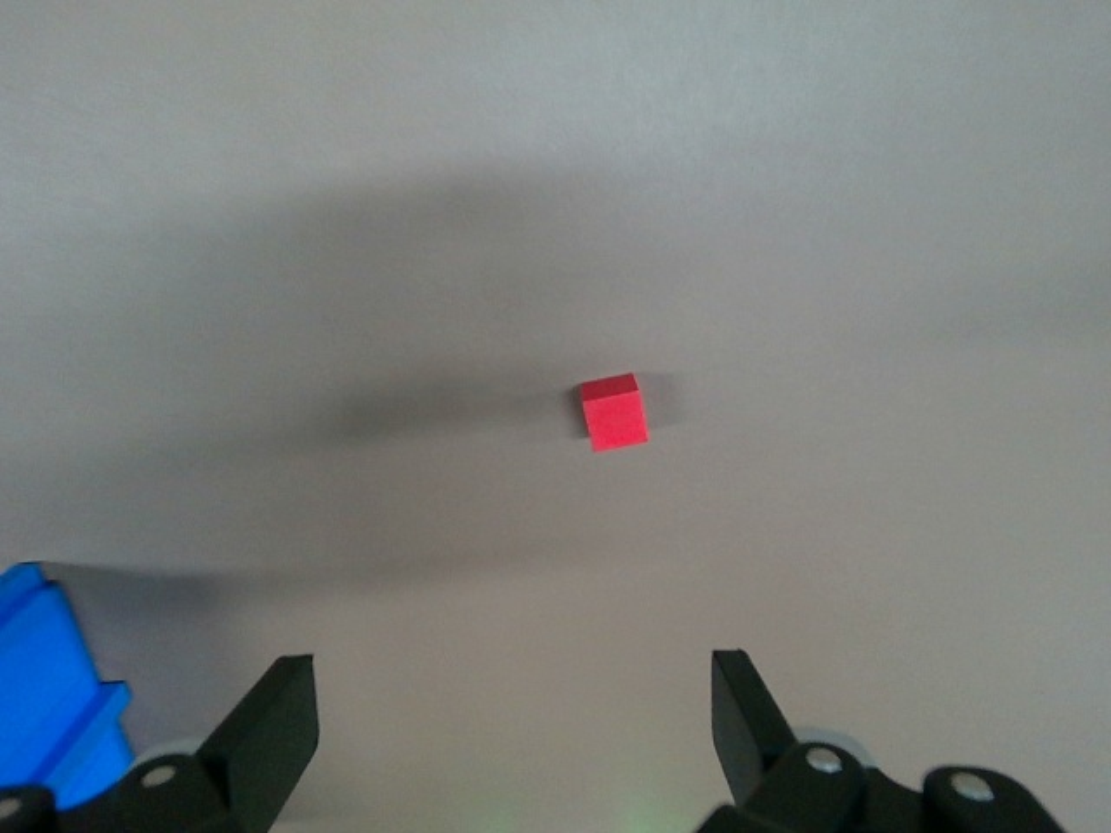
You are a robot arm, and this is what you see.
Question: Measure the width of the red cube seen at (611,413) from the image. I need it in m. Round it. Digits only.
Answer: 0.03

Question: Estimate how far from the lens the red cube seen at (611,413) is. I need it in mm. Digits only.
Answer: 410

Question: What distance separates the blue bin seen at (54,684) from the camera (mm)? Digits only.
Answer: 480

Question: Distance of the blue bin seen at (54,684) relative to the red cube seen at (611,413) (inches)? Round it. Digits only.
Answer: 18

